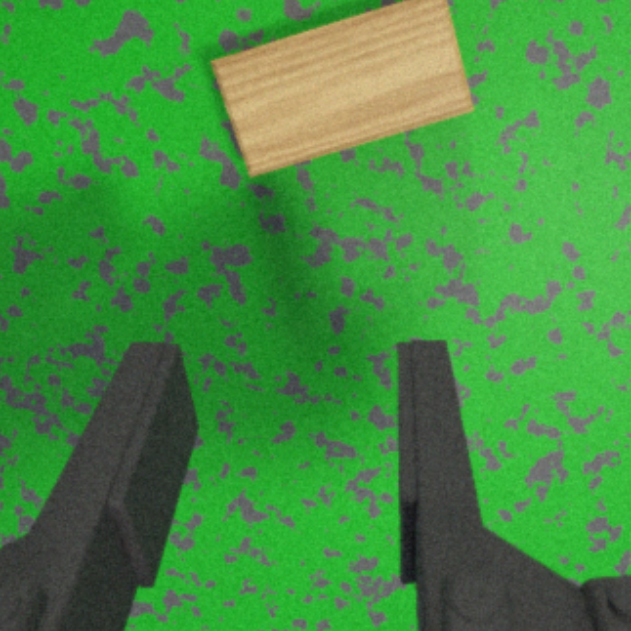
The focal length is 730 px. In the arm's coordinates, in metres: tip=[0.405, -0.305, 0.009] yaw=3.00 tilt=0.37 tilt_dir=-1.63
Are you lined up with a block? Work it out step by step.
Block: pixel (344, 84)
Where the gripper would land: (352, 253)
Gap right in the image ≈ 0.002 m
Gap up in the image ≈ 0.046 m
Image right, in the arm's axes = (cos(yaw), sin(yaw)) = (cos(3.00), sin(3.00)) = (-0.990, 0.141)
Image up, in the arm's axes = (-sin(yaw), cos(yaw)) = (-0.141, -0.990)
Move = gap right × image right + gap up × image up = 0.002 × (-0.990, 0.141) + 0.046 × (-0.141, -0.990) = (-0.008, -0.045) m
New position = tip + move = (0.405, -0.305) + (-0.008, -0.045) = (0.397, -0.350) m
Distance to move = √((-0.008)² + (-0.045)²) = 0.046 m
Lined up (within 0.02 m)? 0.046 ≥ 0.02, so no
